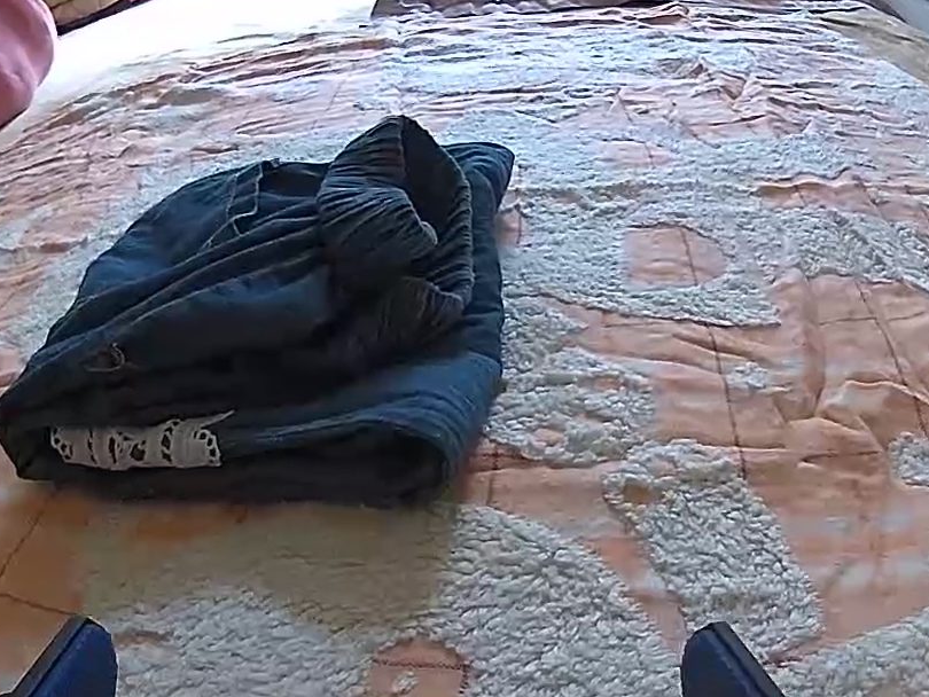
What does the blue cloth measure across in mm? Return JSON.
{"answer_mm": 164}
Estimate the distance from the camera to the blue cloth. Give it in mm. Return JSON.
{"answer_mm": 227}
